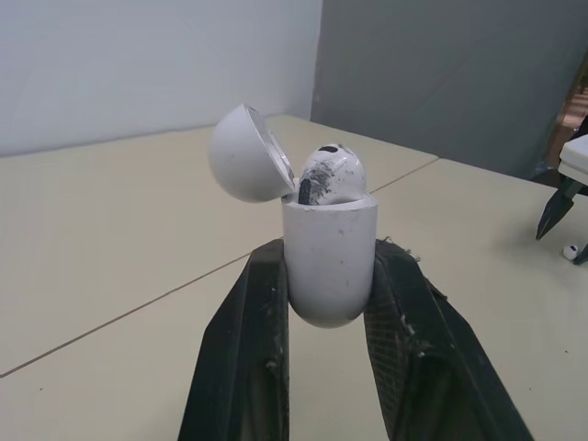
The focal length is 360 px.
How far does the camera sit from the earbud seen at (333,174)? 2.8in.
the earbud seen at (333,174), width 0.5in.
